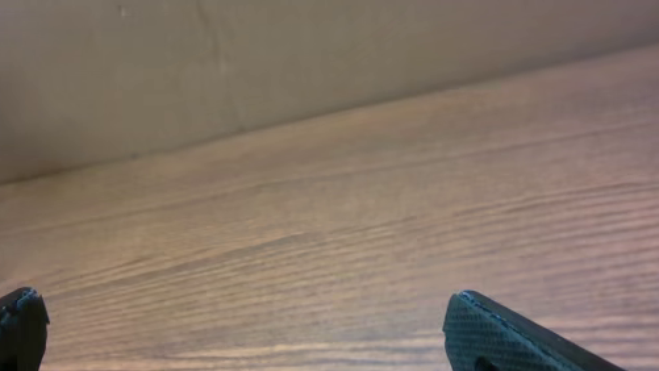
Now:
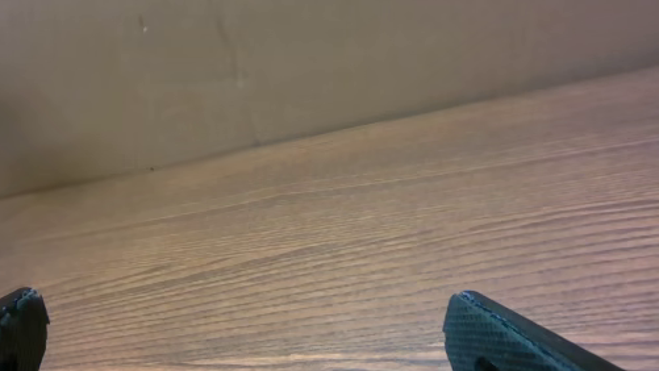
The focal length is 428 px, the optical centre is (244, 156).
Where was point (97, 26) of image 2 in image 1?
[74, 11]
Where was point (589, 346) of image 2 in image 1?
[569, 331]
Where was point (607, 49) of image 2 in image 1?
[589, 32]
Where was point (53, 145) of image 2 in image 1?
[32, 134]
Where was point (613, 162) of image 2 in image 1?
[594, 146]
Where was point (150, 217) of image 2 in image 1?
[133, 207]
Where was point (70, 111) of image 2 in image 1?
[48, 99]
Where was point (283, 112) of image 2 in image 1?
[267, 98]
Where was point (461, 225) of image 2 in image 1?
[444, 211]
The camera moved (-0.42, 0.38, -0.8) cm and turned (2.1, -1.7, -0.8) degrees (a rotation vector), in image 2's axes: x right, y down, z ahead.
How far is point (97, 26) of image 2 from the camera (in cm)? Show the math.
Match in image 1: (74, 11)
Lens distortion: small
Without the rotation = (74, 11) rotated by (-2.1, 1.7, 0.8) degrees = (92, 28)
Shift in x = 92 − 97 = -5 px, too small to triangulate
Depth ≈ 58.4 cm
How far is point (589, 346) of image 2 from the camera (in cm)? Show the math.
Match in image 1: (569, 331)
Lens distortion: small
Without the rotation = (569, 331) rotated by (-2.1, 1.7, 0.8) degrees = (592, 359)
Shift in y = 359 − 346 = 13 px
Pixels from centre = 359 − 156 = 203 px
Depth = (focal length × move down − pixels from centre × move ahead) / shift = (428 × 0.38 − 203 × (-0.8)) / 13 = (162.64 − (-162.4)) / 13 = 325.04 / 13 = 25.0 cm
